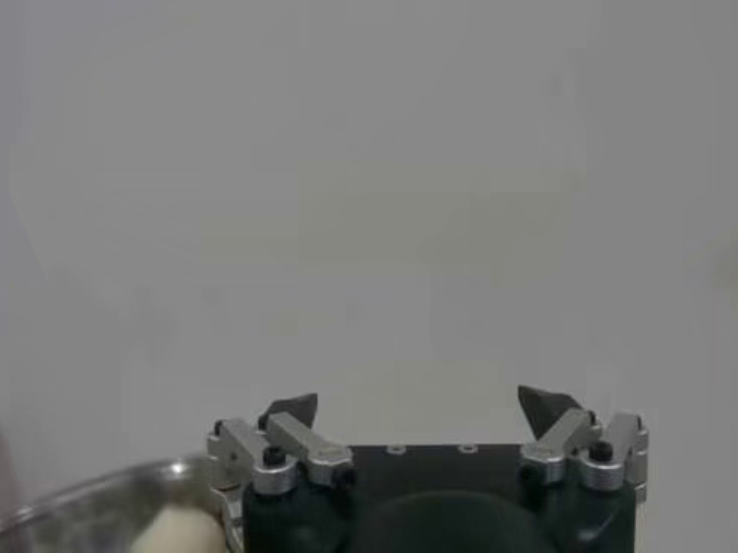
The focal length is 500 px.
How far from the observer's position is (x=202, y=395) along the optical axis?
0.691 meters

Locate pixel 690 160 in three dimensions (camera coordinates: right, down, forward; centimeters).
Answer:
(30.3, -11.0, 44.8)

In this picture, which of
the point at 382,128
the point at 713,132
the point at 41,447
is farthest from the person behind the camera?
the point at 41,447

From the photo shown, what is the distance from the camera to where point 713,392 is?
0.458 meters

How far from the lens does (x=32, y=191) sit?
2.512 feet

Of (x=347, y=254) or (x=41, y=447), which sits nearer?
(x=347, y=254)

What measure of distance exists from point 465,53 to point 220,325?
0.447 m

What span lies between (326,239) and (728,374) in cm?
44.3

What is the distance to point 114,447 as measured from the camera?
0.764 m

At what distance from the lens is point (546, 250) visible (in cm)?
50.3

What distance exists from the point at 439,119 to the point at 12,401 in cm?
81.8

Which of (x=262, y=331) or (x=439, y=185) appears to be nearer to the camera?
(x=439, y=185)

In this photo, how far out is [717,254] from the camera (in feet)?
1.465

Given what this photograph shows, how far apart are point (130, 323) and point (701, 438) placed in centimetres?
72.5

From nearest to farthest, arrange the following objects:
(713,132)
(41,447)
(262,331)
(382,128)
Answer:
1. (713,132)
2. (382,128)
3. (262,331)
4. (41,447)

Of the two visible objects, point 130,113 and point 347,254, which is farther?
point 130,113

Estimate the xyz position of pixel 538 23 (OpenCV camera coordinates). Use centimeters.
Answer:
(17.0, -25.3, 48.7)

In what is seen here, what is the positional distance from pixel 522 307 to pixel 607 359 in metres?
0.101

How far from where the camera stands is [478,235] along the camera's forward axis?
0.527 meters

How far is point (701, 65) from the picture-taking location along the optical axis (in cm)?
43.8

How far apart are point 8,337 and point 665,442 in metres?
0.947

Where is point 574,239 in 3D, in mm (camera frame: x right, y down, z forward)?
(209, -37, 492)

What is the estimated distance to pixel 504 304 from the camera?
52.4 centimetres
